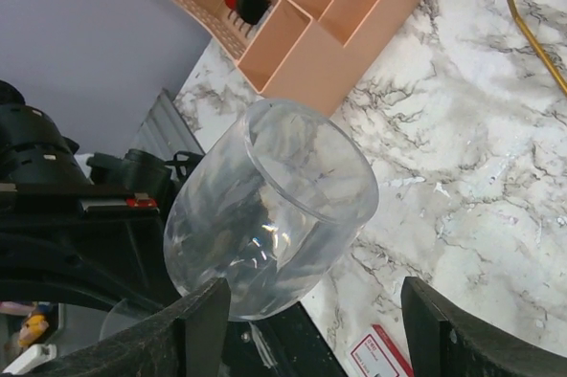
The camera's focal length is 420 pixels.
Question: Determine the left-right offset of the red-and-white pack from the fingertips. Answer in cm.
Answer: Right: 4.6 cm.

Question: How much approach distance remains between the fingertips and the red-and-white pack? Answer in cm.
Answer: 5.2 cm.

